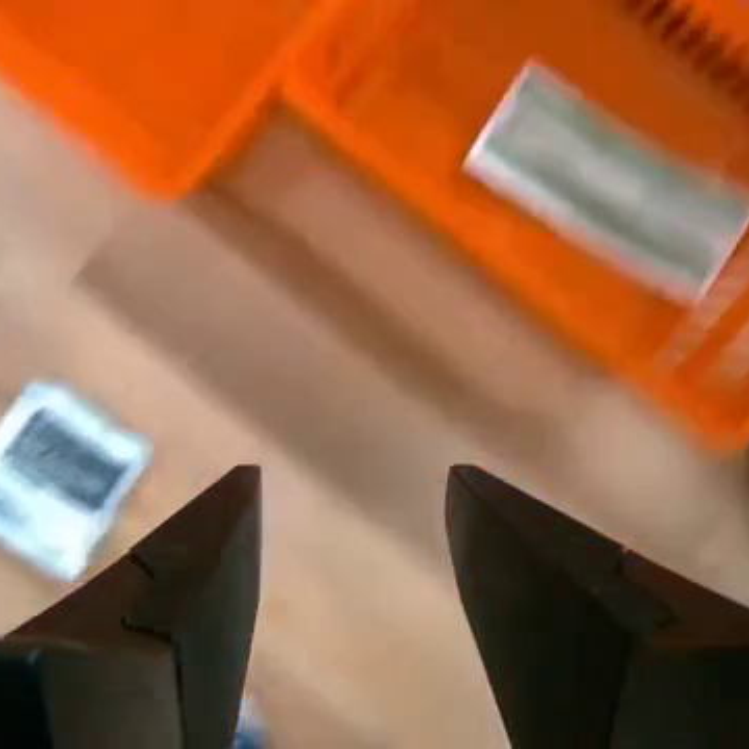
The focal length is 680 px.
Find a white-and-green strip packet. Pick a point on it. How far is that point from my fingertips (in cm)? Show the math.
Where the fingertips would meet: pixel (367, 490), depth ≈ 10.9 cm
White-and-green strip packet: pixel (614, 179), depth ≈ 21.2 cm
Ahead = object depth - fingertip depth = 21.2 - 10.9 = 10.3 cm
Right of the fingertips ≈ 8.8 cm
Down from the fingertips ≈ -8.0 cm
Distance = sqrt(ahead^2 + right^2 + down^2) = sqrt(10.3^2 + 8.8^2 + (-8.0)^2) = 15.7 cm
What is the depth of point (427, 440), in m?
0.23
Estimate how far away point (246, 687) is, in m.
0.24
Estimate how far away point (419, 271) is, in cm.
22.6
